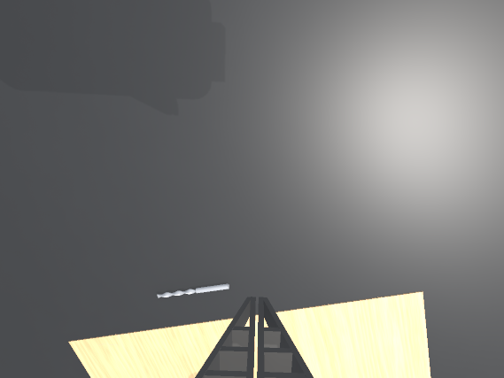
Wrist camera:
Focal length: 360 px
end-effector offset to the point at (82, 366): left by 153 mm, down by 169 mm, forward by 144 mm
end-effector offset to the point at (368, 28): right by 54 mm, up by 88 mm, forward by 108 mm
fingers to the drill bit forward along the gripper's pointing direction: 125 mm
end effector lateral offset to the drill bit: left by 45 mm
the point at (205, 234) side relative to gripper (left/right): left
